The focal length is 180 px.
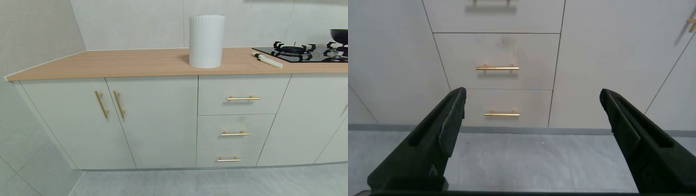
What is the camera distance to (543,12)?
0.565m

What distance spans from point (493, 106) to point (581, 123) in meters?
0.466

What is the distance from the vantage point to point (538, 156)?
0.836 m

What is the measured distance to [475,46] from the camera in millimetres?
634

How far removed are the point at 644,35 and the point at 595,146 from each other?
1.720 ft

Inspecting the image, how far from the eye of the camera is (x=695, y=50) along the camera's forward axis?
64.8 centimetres

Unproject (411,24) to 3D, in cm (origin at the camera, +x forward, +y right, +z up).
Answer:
(58.0, -35.9, 23.4)

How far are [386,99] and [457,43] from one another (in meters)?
0.488

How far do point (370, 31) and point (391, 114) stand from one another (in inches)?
17.88

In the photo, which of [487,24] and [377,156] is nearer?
[487,24]

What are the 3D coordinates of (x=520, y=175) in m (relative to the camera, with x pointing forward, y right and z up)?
(0.785, -0.003, -0.348)

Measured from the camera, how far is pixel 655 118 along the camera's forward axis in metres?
0.900

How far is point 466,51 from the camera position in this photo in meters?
0.645

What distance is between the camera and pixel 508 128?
0.933 m

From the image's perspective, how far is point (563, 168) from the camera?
31.54 inches

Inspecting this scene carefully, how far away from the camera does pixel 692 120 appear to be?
912 mm

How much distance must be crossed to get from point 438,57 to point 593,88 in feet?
2.123

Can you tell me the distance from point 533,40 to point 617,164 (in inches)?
26.14

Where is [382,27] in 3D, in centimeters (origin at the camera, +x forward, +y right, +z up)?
(58.6, -45.6, 23.0)

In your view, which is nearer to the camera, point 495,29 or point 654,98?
point 495,29
